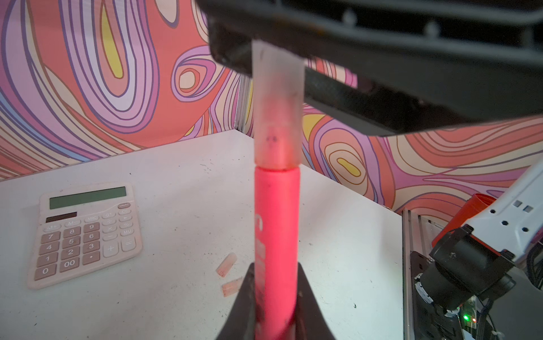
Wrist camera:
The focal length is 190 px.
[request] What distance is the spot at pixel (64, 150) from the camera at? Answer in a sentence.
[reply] The estimated depth of the spot at pixel (64, 150) from the camera is 44.1 cm.
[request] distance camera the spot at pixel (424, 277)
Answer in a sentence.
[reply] The camera sees the spot at pixel (424, 277) at a depth of 35.2 cm.
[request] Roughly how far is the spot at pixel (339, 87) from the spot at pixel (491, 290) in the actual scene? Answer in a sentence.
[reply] Measured point to point, the spot at pixel (339, 87) and the spot at pixel (491, 290) are 40.0 cm apart.
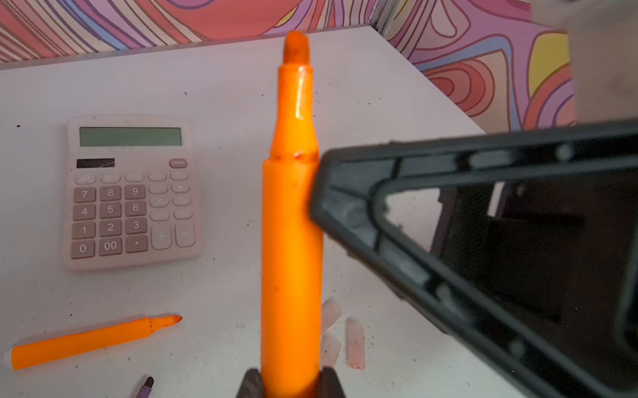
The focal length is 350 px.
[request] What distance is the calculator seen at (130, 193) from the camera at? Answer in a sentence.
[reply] The estimated depth of the calculator seen at (130, 193) from the camera is 32.1 cm.
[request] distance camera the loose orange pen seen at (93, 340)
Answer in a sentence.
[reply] The camera sees the loose orange pen seen at (93, 340) at a depth of 25.5 cm.
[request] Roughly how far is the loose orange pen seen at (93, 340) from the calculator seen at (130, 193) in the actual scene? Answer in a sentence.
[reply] Measured point to point, the loose orange pen seen at (93, 340) and the calculator seen at (130, 193) are 12.7 cm apart.
